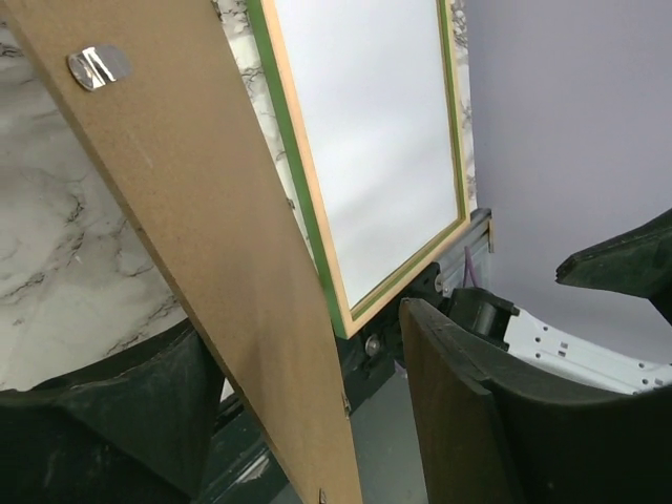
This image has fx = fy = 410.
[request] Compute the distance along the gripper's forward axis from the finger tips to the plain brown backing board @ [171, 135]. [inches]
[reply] Approx. 1.0 inches.
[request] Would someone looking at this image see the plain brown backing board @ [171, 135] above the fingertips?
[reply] Yes.
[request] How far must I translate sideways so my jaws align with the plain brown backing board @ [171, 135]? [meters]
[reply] Left by 0.044 meters.
